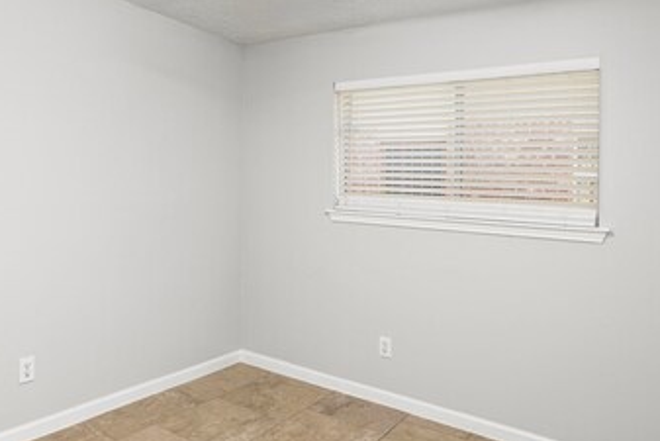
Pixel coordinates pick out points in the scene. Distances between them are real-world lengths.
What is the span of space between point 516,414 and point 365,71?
2161 mm

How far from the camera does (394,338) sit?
3.40 m

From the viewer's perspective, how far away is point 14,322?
8.56 feet

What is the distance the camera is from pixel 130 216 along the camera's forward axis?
3159 millimetres

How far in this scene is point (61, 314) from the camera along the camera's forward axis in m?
2.83

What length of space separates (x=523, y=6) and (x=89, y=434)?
325 centimetres

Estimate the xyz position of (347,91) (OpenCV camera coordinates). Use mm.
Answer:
(104, -869, 3525)

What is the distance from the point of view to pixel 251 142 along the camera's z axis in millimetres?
3917

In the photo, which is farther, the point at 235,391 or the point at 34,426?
the point at 235,391

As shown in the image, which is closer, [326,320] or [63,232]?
[63,232]

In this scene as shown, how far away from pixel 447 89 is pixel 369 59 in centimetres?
55

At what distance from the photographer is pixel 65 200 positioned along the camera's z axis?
279cm

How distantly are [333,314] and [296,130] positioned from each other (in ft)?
4.21

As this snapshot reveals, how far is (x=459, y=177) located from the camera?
3.17m

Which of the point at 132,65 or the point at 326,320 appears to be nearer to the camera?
the point at 132,65

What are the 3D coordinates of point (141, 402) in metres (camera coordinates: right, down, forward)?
(-1.16, 1.10, 3.25)

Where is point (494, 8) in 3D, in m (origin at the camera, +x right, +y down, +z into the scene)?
(0.89, -1.18, 2.96)

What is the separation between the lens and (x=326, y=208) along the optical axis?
3622mm

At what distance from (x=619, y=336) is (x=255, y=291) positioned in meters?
2.30

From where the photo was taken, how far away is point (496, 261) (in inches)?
120

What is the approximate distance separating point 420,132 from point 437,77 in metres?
0.34
